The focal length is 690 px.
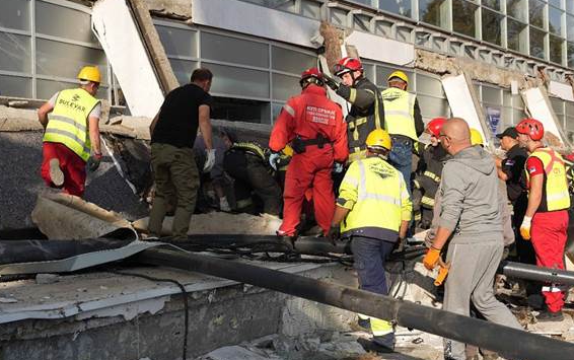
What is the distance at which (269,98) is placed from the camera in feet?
45.0

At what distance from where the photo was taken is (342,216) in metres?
5.53

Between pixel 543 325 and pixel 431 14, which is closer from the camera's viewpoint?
pixel 543 325

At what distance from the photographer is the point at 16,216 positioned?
7149mm

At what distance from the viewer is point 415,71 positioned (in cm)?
1780

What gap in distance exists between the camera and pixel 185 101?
6.55 m

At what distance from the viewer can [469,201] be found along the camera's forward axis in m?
4.96

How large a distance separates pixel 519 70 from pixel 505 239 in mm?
18507

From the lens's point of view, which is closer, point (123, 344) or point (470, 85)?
point (123, 344)

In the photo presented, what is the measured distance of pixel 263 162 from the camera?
26.6 feet

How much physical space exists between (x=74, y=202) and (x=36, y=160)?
1977 millimetres

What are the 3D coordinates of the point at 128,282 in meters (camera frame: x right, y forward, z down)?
(-1.07, 4.69, 0.69)

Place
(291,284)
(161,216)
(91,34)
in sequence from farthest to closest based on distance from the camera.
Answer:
1. (91,34)
2. (161,216)
3. (291,284)

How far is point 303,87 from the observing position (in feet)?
23.8

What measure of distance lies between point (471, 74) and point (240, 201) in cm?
1336

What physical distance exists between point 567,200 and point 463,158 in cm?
232

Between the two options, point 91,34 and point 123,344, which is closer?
point 123,344

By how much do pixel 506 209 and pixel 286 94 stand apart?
880cm

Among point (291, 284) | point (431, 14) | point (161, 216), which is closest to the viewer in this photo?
point (291, 284)

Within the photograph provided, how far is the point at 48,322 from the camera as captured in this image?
3.87 m

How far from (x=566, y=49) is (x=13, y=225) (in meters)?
24.1

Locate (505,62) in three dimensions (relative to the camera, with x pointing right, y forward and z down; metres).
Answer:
(7.13, 22.15, -3.84)

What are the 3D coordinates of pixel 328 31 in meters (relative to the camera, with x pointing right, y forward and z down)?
(0.89, 14.74, -3.19)
